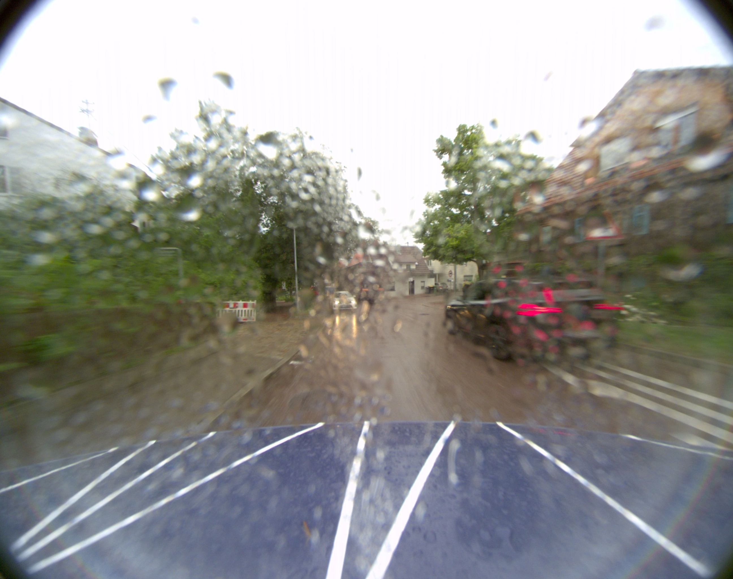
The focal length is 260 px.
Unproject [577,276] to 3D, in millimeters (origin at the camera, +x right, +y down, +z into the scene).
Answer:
(9885, -723, 12169)

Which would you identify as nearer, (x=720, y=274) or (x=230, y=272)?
(x=720, y=274)

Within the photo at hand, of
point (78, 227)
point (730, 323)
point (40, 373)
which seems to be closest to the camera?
point (40, 373)

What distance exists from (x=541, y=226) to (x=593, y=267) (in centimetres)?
364

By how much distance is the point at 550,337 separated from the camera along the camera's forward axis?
12.3 feet

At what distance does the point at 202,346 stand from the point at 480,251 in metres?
16.9

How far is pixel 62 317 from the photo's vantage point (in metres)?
3.29

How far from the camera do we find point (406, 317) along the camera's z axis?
14242 millimetres

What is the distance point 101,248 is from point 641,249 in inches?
863

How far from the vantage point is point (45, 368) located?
110 inches

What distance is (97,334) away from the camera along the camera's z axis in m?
3.59

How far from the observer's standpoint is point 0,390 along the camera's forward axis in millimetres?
2504

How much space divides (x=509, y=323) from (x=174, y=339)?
6390 millimetres

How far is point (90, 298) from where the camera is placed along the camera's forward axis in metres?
3.48

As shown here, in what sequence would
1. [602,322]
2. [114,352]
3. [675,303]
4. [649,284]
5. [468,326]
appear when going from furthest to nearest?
[649,284]
[675,303]
[468,326]
[114,352]
[602,322]

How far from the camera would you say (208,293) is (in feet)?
37.8

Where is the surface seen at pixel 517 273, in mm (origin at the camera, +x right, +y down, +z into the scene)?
(9483, -1177, 16372)

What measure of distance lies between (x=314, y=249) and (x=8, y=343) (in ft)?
46.6

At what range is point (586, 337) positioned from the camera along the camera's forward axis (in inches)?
139

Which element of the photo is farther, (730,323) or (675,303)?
(675,303)

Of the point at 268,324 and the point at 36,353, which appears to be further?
the point at 268,324

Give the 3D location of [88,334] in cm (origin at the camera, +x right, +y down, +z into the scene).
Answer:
(-374, 56, 345)

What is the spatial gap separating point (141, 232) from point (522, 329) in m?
17.6
